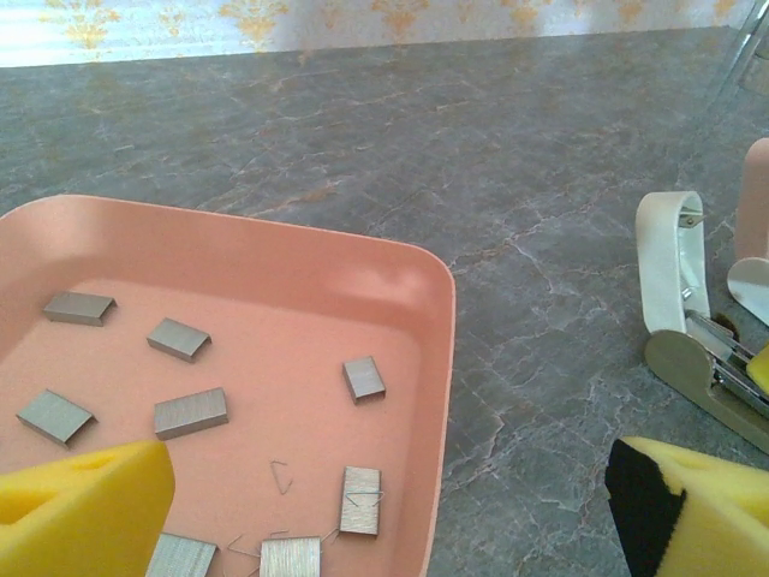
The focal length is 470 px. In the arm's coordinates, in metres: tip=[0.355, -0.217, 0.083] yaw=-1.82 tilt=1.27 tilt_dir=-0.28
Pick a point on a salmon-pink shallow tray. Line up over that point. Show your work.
Salmon-pink shallow tray: at (292, 301)
Spot straight below the gripper: (366, 573)
Error right in the picture ≈ -0.037 m
Error up in the picture ≈ 0.106 m
Picture right, in the arm's axes = (cos(yaw), sin(yaw)) = (cos(-1.82), sin(-1.82)) = (-0.247, -0.969)
Picture up, in the arm's axes = (-sin(yaw), cos(yaw)) = (0.969, -0.247)
Move = error right · picture right + error up · picture up = -0.037 · (-0.247, -0.969) + 0.106 · (0.969, -0.247) = (0.112, 0.010) m
New position = tip + move = (0.355, -0.217) + (0.112, 0.010) = (0.467, -0.207) m
Length of the move = √(0.112² + 0.010²) = 0.112 m
Lined up before the move (within 0.02 m)? 0.112 ≥ 0.02, so no
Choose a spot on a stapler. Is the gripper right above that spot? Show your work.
Stapler: at (692, 354)
Spot straight below the gripper: (366, 573)
Error right in the picture ≈ 0.125 m
Error up in the picture ≈ 0.074 m
Picture right, in the arm's axes = (cos(yaw), sin(yaw)) = (cos(-1.82), sin(-1.82)) = (-0.247, -0.969)
Picture up, in the arm's axes = (-sin(yaw), cos(yaw)) = (0.969, -0.247)
Move = error right · picture right + error up · picture up = 0.125 · (-0.247, -0.969) + 0.074 · (0.969, -0.247) = (0.041, -0.139) m
New position = tip + move = (0.355, -0.217) + (0.041, -0.139) = (0.396, -0.356) m
Length of the move = √(0.041² + (-0.139)²) = 0.145 m
Lined up (within 0.02 m)? 0.145 ≥ 0.02, so no
